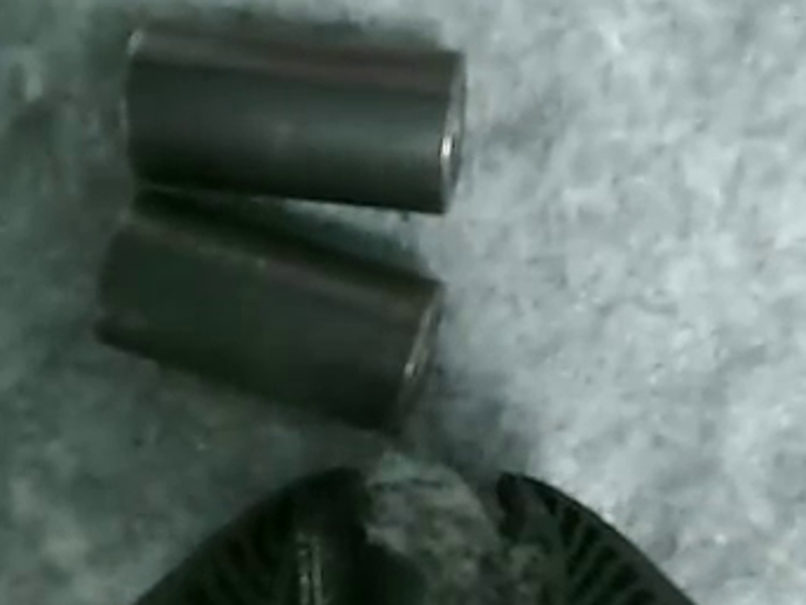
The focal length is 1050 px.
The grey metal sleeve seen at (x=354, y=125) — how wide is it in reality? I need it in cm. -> 1.6 centimetres.
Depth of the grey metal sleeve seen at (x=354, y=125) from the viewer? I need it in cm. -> 10.5 centimetres.
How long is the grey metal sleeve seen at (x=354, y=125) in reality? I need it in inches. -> 1.3 inches.
